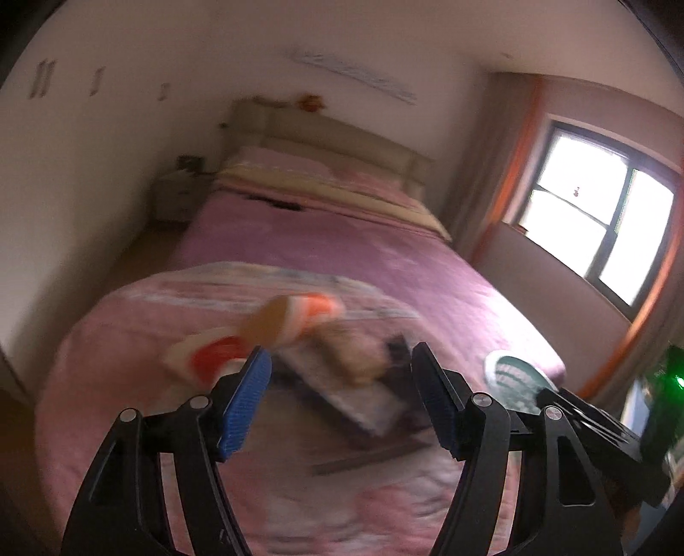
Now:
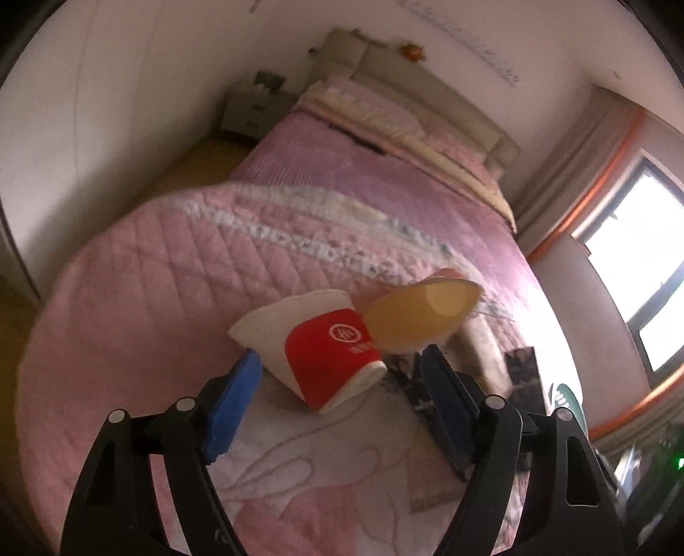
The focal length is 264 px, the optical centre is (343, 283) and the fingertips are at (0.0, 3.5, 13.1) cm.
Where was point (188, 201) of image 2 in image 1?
[132, 290]
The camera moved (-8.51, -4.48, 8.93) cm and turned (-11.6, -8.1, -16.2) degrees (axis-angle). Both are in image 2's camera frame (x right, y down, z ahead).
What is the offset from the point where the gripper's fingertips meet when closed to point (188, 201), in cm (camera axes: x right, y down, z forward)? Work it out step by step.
Match in image 1: (132, 290)
Lens distortion: too large to triangulate
Depth by eye ~ 20.2 cm
Right of the camera ~ -14.1 cm
Down from the camera ~ -7.5 cm
From the fingertips = (right, down, depth) - fingertips = (-14.1, -7.5, 20.2) - (0.0, 3.5, 13.1) = (-14.1, -11.0, 7.1) cm
Between the fingers? no
